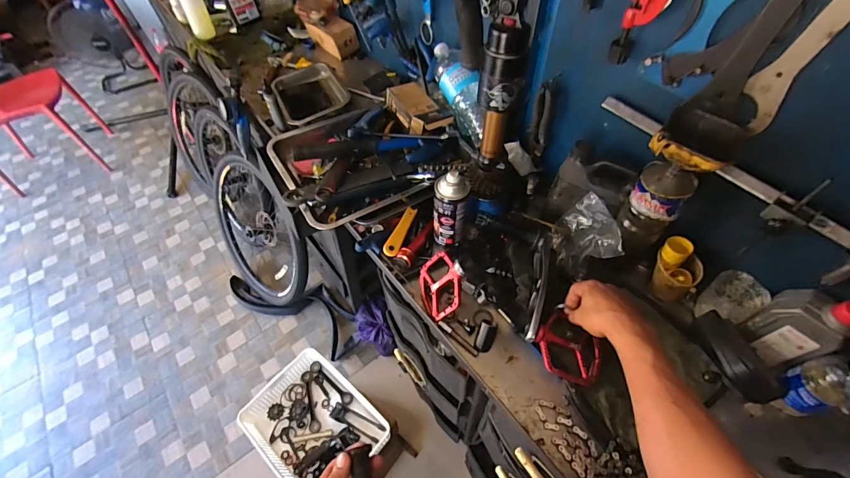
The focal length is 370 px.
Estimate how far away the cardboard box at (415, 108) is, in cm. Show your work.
Edge pixels: (397, 85), (434, 130)
Actual size ≈ 13.2 cm
Size in the image = √((434 − 397)² + (130 − 85)²) = 58 px
Distance from the camera = focal length × actual size / size in the image = 370 × 13.2 / 58 = 84.2 cm
